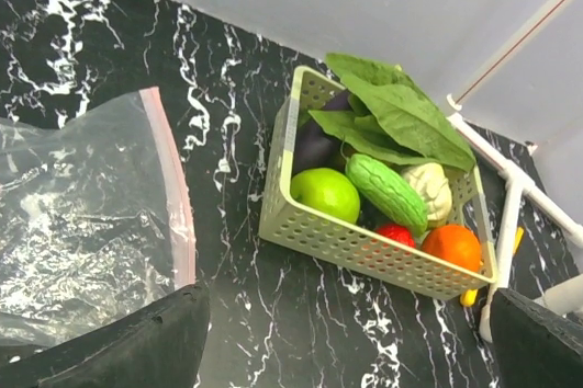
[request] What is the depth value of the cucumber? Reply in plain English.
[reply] That's 0.52 meters.
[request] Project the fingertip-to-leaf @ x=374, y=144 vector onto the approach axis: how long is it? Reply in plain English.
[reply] Estimated 0.35 meters.
